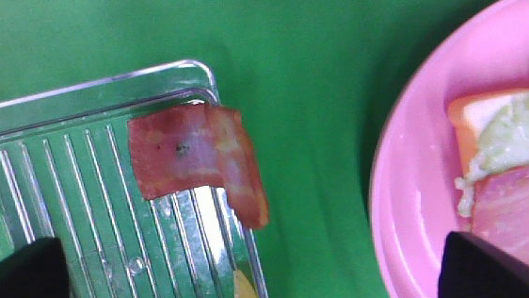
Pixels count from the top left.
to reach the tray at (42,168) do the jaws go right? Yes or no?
no
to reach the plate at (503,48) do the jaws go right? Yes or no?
yes
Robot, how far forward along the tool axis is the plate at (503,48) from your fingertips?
Looks like 4.9 in.
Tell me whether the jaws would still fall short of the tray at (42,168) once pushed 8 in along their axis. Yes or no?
no
